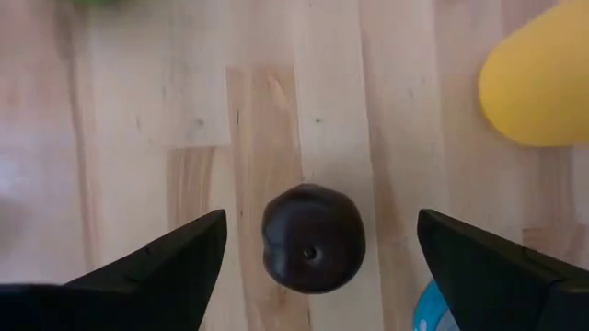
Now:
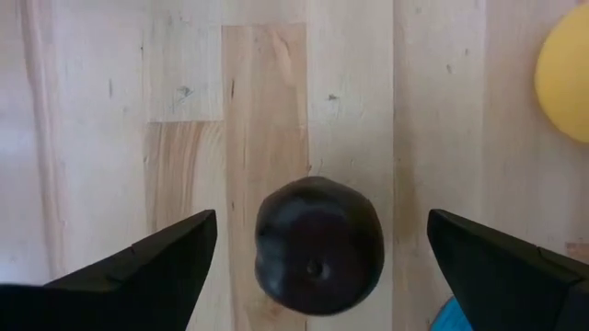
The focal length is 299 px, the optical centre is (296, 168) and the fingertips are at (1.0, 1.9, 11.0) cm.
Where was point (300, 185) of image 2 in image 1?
[296, 190]
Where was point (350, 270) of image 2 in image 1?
[337, 252]
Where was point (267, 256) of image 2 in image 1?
[272, 247]
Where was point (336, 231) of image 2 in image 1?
[325, 222]
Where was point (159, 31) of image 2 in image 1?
[177, 77]
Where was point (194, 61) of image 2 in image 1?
[205, 98]
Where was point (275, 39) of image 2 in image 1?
[269, 77]
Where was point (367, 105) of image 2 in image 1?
[346, 125]
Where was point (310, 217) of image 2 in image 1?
[305, 214]
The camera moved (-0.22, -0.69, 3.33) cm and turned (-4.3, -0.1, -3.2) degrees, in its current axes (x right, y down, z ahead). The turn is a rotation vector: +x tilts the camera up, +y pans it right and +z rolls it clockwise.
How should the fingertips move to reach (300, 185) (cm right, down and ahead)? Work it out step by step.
Match in image 1: (296, 190)
Lens distortion: small
With the camera's turn undone = (296, 190) rotated by (4.3, 0.1, 3.2) degrees = (296, 168)
Shift in y = 168 − 185 = -17 px
Pixels from centre = 168 − 168 = 0 px
Depth = (focal length × move down − pixels from centre × move ahead) / shift = (299 × (-0.69) − 0 × 3.33) / (-17) = (-206.31 − 0) / (-17) = -206.31 / (-17) = 12.1 cm
Right of the camera = (x − centre x) × depth / focal length = (300 − 296) × 12.1 / 299 = 0.2 cm
Down from the camera = (y − centre y) × depth / focal length = (185 − 168) × 12.1 / 299 = 0.7 cm
Offset = (right, down, depth) − fingertips = (0.2, 0.7, 12.1) − (1.0, 1.9, 11.0) = (-0.8, -1.2, 1.1) cm
Between the fingers? maybe
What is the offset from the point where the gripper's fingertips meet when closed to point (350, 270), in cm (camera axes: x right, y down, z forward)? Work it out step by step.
Match in image 1: (337, 252)
Lens distortion: small
With the camera's turn undone = (337, 252) rotated by (4.3, 0.1, 3.2) degrees = (333, 230)
Shift in y = 230 − 270 = -40 px
Pixels from centre = 230 − 168 = 62 px
Depth = (focal length × move down − pixels from centre × move ahead) / shift = (299 × (-0.69) − 62 × 3.33) / (-40) = (-206.31 − 206.46) / (-40) = -412.77 / (-40) = 10.3 cm
Right of the camera = (x − centre x) × depth / focal length = (350 − 296) × 10.3 / 299 = 1.9 cm
Down from the camera = (y − centre y) × depth / focal length = (270 − 168) × 10.3 / 299 = 3.5 cm
Offset = (right, down, depth) − fingertips = (1.9, 3.5, 10.3) − (1.0, 1.9, 11.0) = (0.9, 1.6, -0.7) cm
Between the fingers? maybe
